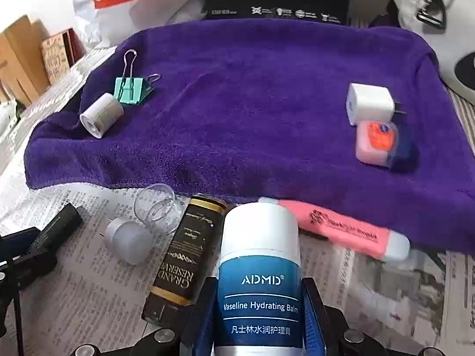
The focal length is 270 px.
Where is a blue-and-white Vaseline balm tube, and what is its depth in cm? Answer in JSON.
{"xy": [259, 328], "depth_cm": 8.8}
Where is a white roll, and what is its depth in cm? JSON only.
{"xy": [105, 112], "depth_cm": 18.8}
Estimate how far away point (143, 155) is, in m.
0.14
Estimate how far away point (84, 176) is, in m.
0.17
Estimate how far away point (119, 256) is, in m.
0.13
